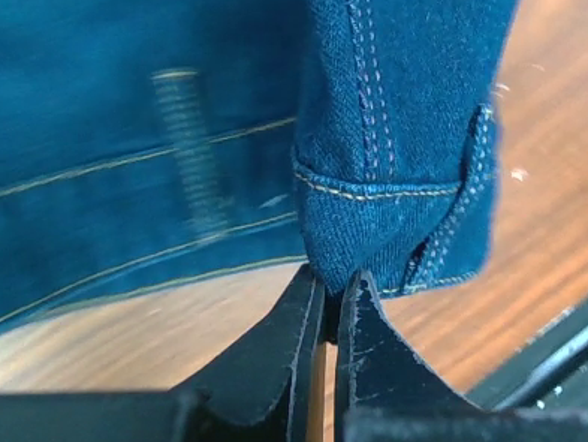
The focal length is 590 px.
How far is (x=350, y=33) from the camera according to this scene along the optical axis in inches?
5.03

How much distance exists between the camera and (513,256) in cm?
29.1

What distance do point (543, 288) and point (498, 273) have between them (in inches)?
1.34

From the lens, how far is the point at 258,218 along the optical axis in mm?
234

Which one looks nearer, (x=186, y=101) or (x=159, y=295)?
(x=186, y=101)

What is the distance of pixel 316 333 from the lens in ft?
0.330

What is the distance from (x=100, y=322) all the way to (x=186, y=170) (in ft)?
0.220

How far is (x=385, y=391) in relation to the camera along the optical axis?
0.075 m

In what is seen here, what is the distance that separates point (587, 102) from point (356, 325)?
242mm

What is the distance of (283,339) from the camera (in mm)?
98

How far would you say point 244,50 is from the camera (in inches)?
8.47

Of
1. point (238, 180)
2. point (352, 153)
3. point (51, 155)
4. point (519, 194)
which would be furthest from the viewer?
point (519, 194)

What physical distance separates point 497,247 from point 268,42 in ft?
0.506

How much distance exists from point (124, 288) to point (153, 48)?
0.088 meters

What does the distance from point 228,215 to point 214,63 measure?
5.7cm

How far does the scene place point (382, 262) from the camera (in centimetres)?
14.2

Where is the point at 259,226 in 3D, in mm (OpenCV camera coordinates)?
(-13, 2, 236)

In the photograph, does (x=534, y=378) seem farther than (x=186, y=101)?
Yes

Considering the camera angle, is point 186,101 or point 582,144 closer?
point 186,101

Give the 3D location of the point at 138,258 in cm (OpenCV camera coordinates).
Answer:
(-5.7, 1.3, 22.5)

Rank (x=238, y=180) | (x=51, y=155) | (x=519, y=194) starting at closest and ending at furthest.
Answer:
(x=51, y=155) < (x=238, y=180) < (x=519, y=194)

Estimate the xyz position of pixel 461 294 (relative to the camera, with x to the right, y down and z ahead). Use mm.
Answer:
(84, 37, 286)

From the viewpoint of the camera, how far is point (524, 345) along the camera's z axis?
1.014 ft
